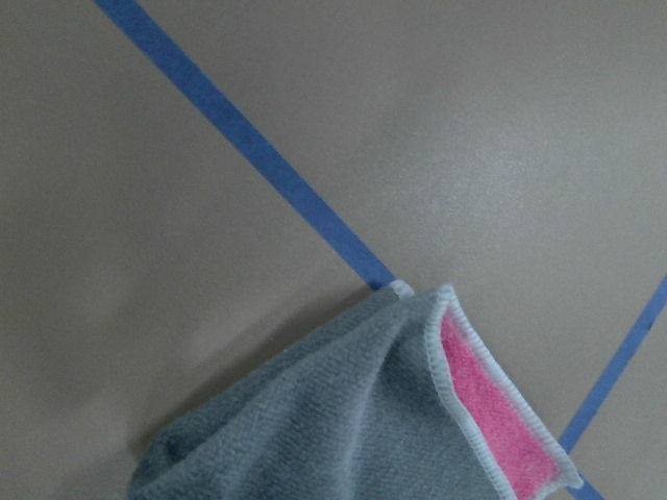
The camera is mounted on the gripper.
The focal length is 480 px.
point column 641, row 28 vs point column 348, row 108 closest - point column 348, row 108
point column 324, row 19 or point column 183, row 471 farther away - point column 324, row 19
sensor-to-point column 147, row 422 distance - 0.166 m
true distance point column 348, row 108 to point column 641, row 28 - 0.161 m
